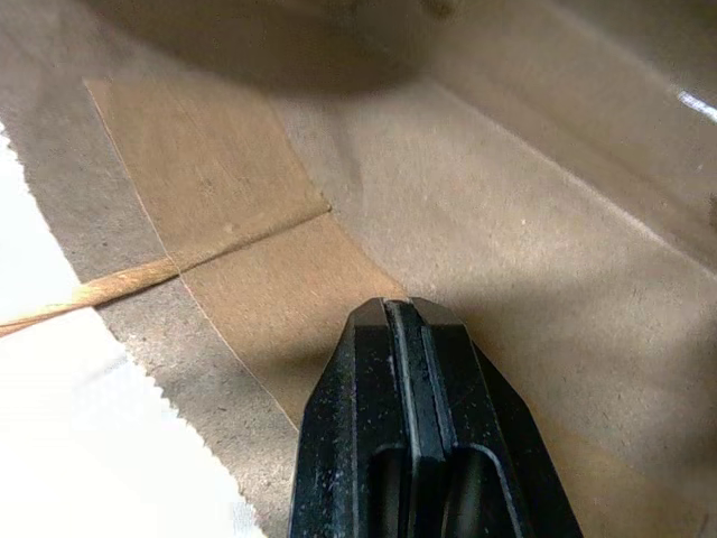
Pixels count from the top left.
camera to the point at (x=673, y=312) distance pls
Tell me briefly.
The distance from the camera to the point at (x=673, y=312) is 11.3 cm.
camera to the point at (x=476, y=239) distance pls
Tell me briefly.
The distance from the camera to the point at (x=476, y=239) is 11.7 cm.
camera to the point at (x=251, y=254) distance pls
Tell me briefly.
The distance from the camera to the point at (x=251, y=254) is 10.4 cm.
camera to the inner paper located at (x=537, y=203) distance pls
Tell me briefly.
The distance from the camera to the inner paper located at (x=537, y=203) is 12.2 cm.
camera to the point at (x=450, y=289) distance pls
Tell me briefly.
The distance from the camera to the point at (x=450, y=289) is 11.1 cm.
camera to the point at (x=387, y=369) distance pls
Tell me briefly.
The distance from the camera to the point at (x=387, y=369) is 6.9 cm.
